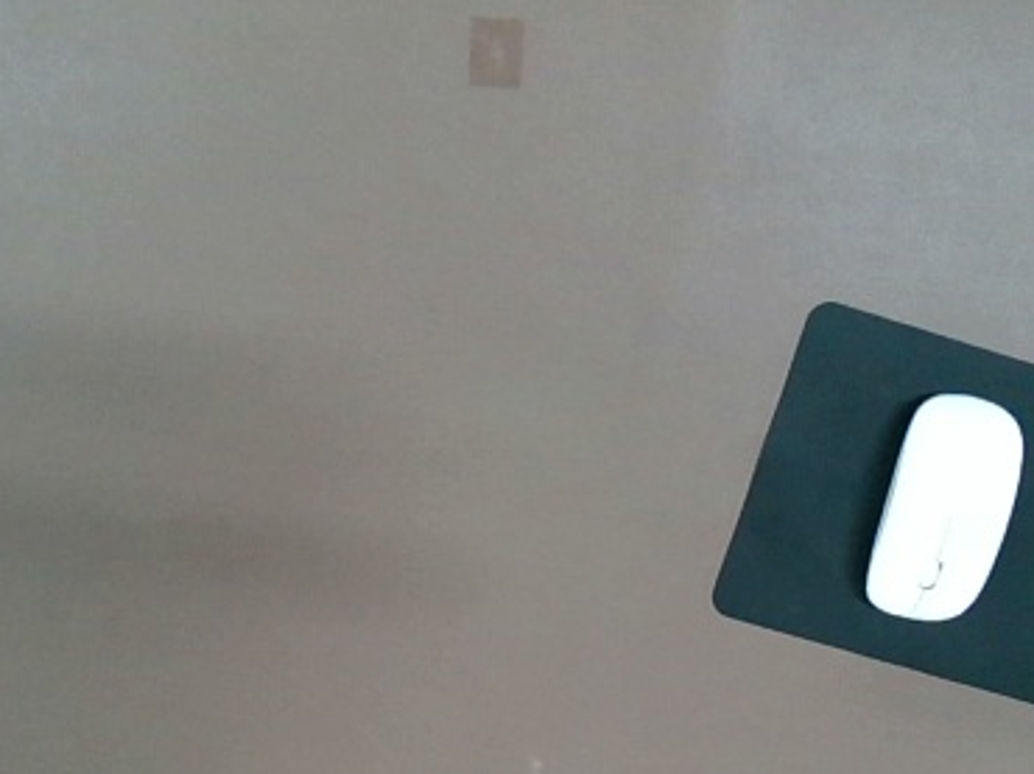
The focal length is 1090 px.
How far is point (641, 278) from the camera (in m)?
0.510
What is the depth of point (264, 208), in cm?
50.4
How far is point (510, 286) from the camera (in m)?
0.512
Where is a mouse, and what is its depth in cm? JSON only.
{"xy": [951, 495], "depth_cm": 51.1}
